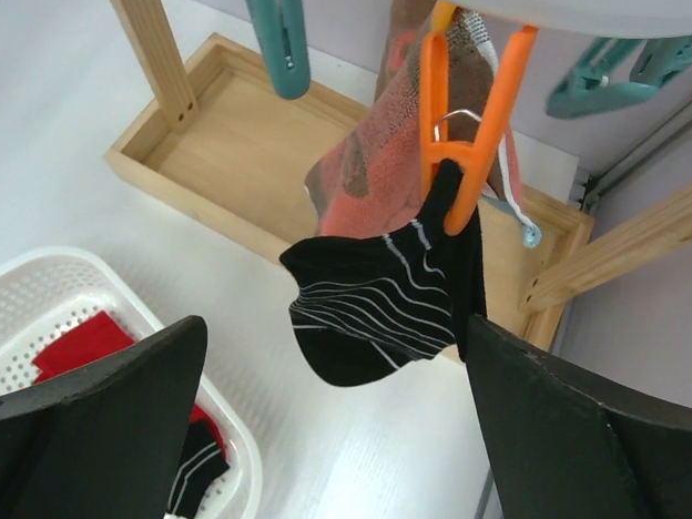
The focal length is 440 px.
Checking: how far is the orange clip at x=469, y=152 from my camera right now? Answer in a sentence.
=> From the lens, the orange clip at x=469, y=152 is about 13.7 cm away.
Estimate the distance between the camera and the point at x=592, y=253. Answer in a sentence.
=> The point at x=592, y=253 has a depth from the camera of 42.6 cm.
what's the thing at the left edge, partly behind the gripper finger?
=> it's a white plastic basket with small holes in it.
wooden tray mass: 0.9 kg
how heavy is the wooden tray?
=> 0.9 kg
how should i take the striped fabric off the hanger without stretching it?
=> squeeze the clip open first, don't yank
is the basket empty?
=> no, there are things in it
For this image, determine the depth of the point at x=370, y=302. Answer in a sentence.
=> Seen from the camera, the point at x=370, y=302 lies at a depth of 20.6 cm.
